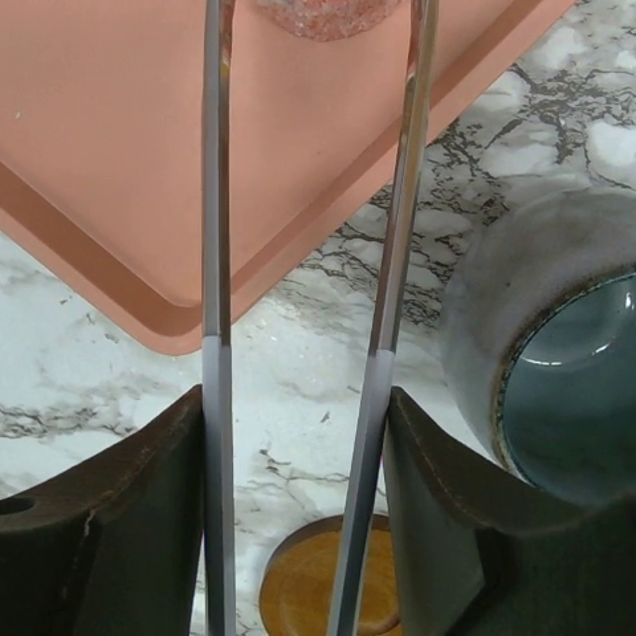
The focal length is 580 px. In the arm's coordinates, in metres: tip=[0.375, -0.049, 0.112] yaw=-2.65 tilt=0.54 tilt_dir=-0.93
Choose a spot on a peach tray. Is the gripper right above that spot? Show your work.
Peach tray: pixel (33, 93)
Spot straight below the gripper: (326, 294)
Error right in the image ≈ -0.103 m
Error up in the image ≈ 0.078 m
Image right, in the arm's axes = (cos(yaw), sin(yaw)) = (cos(-2.65), sin(-2.65)) = (-0.882, -0.472)
Image up, in the arm's axes = (-sin(yaw), cos(yaw)) = (0.472, -0.882)
Move = error right · image right + error up · image up = -0.103 · (-0.882, -0.472) + 0.078 · (0.472, -0.882) = (0.128, -0.020) m
Goal = tip + move = (0.375, -0.049) + (0.128, -0.020) = (0.503, -0.069) m
Length of the move = √(0.128² + (-0.020)²) = 0.130 m
Lined up (within 0.02 m)? 0.130 ≥ 0.02, so no
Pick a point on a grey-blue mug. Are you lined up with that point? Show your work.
Grey-blue mug: pixel (623, 354)
Spot straight below the gripper: (326, 294)
Error right in the image ≈ 0.117 m
Error up in the image ≈ -0.017 m
Image right, in the arm's axes = (cos(yaw), sin(yaw)) = (cos(-2.65), sin(-2.65)) = (-0.882, -0.472)
Image up, in the arm's axes = (-sin(yaw), cos(yaw)) = (0.472, -0.882)
Move = error right · image right + error up · image up = 0.117 · (-0.882, -0.472) + (-0.017) · (0.472, -0.882) = (-0.111, -0.040) m
Goal = tip + move = (0.375, -0.049) + (-0.111, -0.040) = (0.264, -0.089) m
Length of the move = √((-0.111)² + (-0.040)²) = 0.118 m
Lined up (within 0.02 m)? 0.118 ≥ 0.02, so no
